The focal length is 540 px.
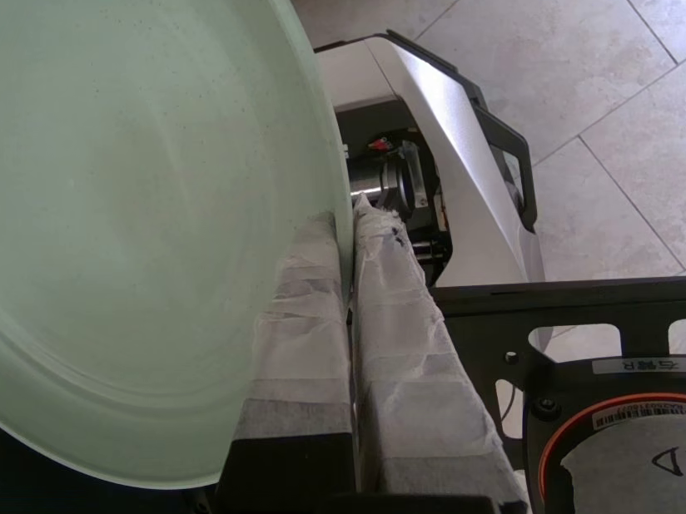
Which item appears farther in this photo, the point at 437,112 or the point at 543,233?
the point at 543,233

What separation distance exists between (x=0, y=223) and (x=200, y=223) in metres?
0.085

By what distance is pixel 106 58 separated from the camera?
168 mm

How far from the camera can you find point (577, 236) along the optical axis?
1086 millimetres

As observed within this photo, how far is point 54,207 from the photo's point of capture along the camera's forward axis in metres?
0.198

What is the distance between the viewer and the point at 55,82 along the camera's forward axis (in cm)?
17.7

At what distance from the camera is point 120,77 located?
17.0cm

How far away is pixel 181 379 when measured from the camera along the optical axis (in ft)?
0.653

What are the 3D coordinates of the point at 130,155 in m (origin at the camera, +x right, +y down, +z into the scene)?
(-0.076, -0.036, 0.185)

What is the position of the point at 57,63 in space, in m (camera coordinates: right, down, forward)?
(-0.097, -0.066, 0.173)

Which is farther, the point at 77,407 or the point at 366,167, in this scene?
the point at 366,167

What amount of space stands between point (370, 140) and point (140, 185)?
0.719 metres

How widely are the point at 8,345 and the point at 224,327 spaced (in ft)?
0.304

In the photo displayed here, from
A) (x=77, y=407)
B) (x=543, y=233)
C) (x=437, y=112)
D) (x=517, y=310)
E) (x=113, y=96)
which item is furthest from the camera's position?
(x=543, y=233)

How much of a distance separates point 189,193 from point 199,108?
0.031m

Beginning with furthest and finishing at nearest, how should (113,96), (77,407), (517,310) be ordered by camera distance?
1. (517,310)
2. (77,407)
3. (113,96)

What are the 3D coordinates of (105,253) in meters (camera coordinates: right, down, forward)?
(-0.093, -0.001, 0.202)

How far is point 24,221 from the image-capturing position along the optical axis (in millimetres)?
199

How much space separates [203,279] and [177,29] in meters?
0.085

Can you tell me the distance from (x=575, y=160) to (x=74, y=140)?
998mm

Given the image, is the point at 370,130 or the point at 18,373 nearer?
the point at 18,373

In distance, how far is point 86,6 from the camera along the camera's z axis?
15.9cm

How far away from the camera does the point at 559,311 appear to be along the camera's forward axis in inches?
9.46
